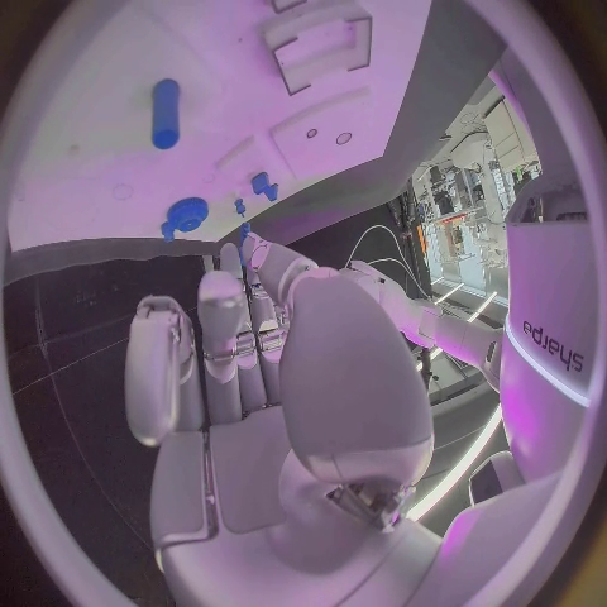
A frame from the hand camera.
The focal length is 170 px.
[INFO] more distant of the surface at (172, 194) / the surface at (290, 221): The surface at (290, 221).
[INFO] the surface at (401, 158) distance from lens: 27.9 centimetres.
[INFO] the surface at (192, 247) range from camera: 34.1 centimetres.
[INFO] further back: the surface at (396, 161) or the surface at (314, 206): The surface at (314, 206).
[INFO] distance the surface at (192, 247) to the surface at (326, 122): 33.7 centimetres.
